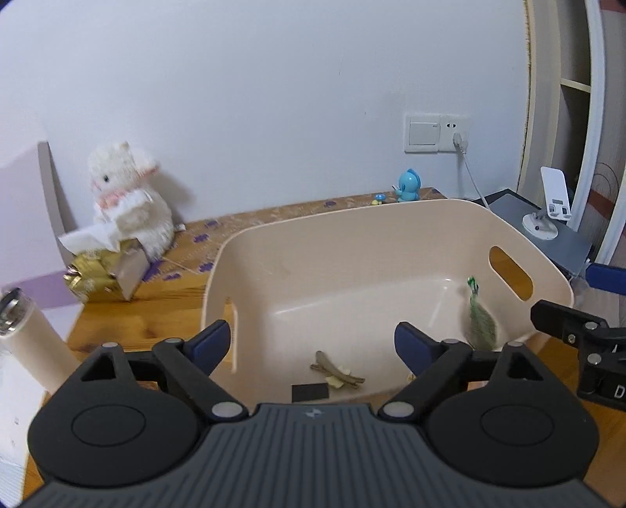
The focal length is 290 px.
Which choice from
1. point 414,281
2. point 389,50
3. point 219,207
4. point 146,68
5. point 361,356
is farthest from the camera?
point 219,207

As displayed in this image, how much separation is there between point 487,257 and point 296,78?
441 mm

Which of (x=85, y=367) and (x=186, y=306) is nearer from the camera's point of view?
(x=85, y=367)

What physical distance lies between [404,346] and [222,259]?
7.46 inches

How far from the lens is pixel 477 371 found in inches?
3.24

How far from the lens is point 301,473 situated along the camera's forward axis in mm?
42

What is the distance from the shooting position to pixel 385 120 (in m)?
0.544

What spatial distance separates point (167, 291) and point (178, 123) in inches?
12.46

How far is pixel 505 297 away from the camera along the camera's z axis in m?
0.269

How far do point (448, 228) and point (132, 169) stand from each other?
500mm

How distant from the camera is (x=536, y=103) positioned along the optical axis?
0.523m

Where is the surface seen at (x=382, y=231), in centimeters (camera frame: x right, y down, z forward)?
(7.9, -2.7, 32.4)

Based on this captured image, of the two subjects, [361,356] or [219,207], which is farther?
[219,207]

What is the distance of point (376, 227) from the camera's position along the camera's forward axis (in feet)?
1.051

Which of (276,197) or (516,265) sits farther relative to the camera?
(276,197)

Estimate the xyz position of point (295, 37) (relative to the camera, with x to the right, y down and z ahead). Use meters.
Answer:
(-0.032, -0.398, 0.423)

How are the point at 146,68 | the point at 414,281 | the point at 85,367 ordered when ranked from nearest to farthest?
the point at 85,367, the point at 414,281, the point at 146,68

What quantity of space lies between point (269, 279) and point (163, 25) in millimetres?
502

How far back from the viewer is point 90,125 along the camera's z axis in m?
0.421

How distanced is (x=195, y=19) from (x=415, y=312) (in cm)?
59.8

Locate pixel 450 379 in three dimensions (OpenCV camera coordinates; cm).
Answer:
(3.9, 3.6, 7.2)

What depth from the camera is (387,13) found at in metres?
0.409

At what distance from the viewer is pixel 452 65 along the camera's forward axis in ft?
1.589
